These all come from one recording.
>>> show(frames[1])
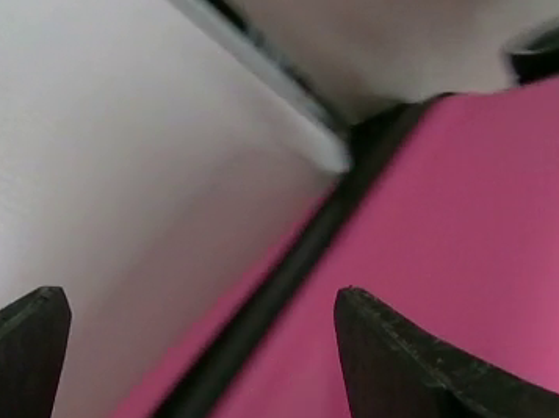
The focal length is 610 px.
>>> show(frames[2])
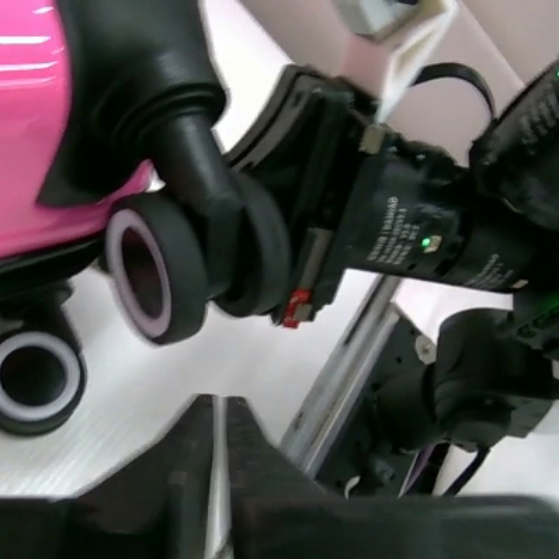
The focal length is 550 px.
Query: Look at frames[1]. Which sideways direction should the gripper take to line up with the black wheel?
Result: Right.
